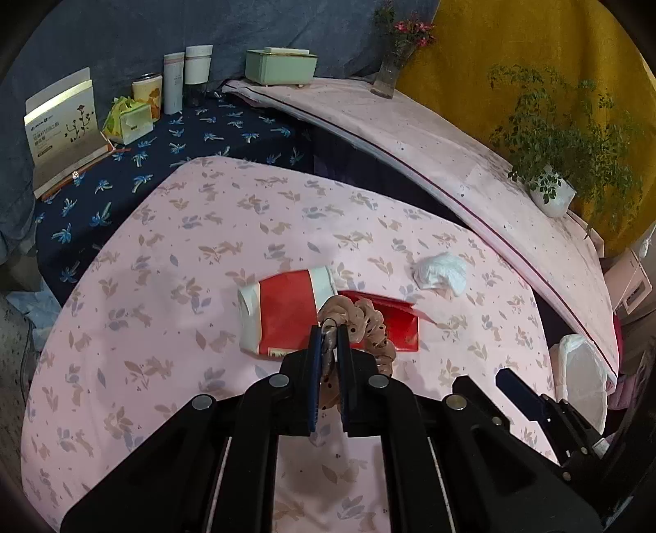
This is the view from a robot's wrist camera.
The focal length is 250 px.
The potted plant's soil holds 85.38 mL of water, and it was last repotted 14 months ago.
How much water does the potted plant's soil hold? The potted plant's soil holds 85.38 mL of water.
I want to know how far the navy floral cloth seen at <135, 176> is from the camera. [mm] about 340 mm
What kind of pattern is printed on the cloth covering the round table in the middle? Scattered leafy sprigs
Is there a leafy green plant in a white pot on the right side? Yes, there is.
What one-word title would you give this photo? Tabletop
